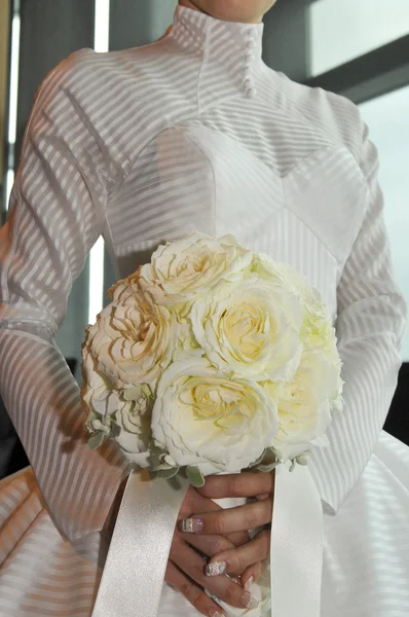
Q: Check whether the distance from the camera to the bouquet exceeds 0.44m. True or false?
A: True.
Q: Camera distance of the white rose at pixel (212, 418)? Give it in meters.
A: 1.06m.
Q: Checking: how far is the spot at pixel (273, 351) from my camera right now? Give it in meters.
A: 1.06m.
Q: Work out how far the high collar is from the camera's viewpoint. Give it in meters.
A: 1.51m.
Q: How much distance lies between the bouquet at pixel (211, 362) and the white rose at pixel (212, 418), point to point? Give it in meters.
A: 0.05m.
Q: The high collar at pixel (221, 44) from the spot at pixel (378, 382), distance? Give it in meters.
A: 0.44m.
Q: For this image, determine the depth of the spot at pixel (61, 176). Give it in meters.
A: 1.43m.
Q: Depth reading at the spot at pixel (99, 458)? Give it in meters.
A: 1.28m.
